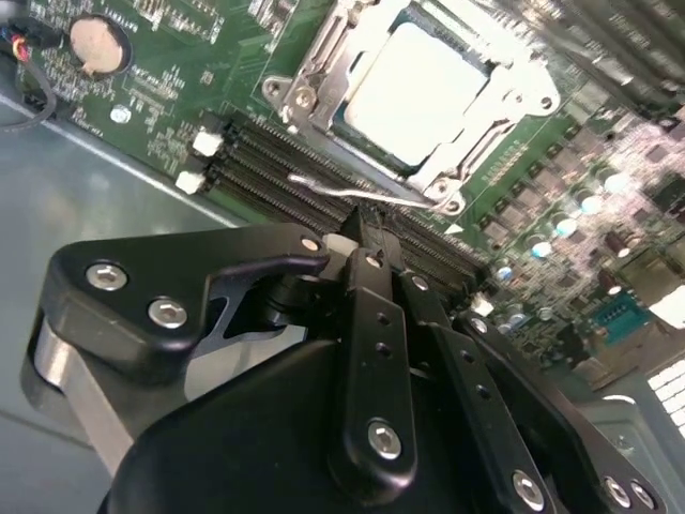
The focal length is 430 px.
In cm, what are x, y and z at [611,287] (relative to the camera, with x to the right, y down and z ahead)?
(12.9, 1.5, 20.0)

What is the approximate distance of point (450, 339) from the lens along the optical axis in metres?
0.096

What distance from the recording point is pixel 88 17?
0.520 ft

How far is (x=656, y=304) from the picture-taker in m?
0.183

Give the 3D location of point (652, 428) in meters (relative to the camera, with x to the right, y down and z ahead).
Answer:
(0.136, 0.076, 0.183)

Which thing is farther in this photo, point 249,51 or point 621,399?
point 621,399

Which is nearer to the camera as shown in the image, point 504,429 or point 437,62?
point 504,429

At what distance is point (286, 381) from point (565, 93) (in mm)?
158

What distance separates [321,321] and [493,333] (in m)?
0.047

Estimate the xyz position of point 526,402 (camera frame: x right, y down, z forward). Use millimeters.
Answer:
(43, 34, 98)

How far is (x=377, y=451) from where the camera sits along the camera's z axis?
6.0cm

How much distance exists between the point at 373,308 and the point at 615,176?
0.140 meters

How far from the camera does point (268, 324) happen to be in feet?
0.352

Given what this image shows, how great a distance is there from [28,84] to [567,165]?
0.229m

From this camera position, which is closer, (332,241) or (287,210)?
(332,241)

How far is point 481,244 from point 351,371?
0.494ft

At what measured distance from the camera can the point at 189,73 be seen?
172 mm

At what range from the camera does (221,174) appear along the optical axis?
0.189 meters

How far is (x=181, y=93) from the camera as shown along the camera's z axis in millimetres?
177

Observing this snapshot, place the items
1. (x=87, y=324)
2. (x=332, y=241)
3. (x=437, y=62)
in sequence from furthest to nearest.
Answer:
1. (x=437, y=62)
2. (x=332, y=241)
3. (x=87, y=324)

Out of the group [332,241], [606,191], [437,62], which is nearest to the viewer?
[332,241]

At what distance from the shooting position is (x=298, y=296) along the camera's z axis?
0.356 feet

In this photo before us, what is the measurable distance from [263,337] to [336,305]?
0.066ft
